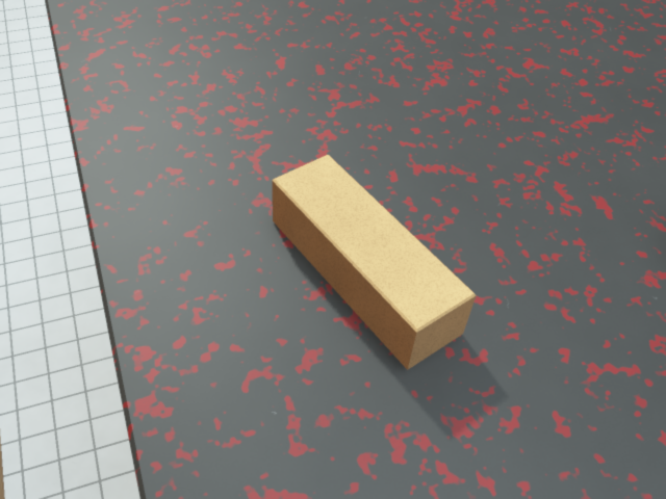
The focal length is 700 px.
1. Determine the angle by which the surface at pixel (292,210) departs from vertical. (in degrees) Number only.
1
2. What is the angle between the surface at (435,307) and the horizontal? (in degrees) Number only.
0
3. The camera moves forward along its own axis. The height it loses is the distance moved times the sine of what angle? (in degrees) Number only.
49
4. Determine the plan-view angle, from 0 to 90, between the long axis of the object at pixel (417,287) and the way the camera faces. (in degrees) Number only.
40
